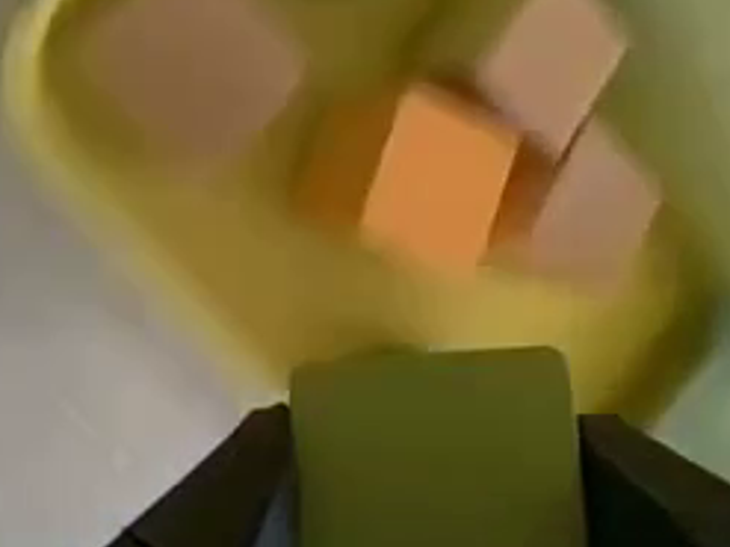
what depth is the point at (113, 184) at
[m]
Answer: Depth: 0.187 m.
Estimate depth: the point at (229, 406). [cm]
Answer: Roughly 21.0 cm.
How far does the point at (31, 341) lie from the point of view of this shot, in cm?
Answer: I'd say 18.7 cm.
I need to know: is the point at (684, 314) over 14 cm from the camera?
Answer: yes
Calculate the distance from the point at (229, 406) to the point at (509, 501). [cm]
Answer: 12.4 cm or so.
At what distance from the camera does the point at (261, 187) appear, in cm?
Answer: Depth: 20.5 cm.
